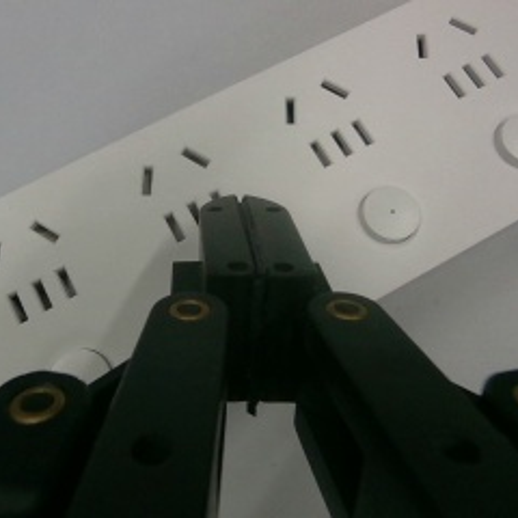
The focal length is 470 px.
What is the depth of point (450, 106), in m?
0.124
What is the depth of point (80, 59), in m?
0.165
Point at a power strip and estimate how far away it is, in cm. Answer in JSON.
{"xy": [430, 124], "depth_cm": 12.2}
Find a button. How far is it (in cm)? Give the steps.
Pixel: (389, 210)
Edges: (361, 214), (419, 214)
Apparent size = 419 - 361 = 58 px
Actual size: about 1.5 cm
Depth = focal length * actual size / apparent size = 470 * 1.5 / 58 = 12.2 cm
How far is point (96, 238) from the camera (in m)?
0.116
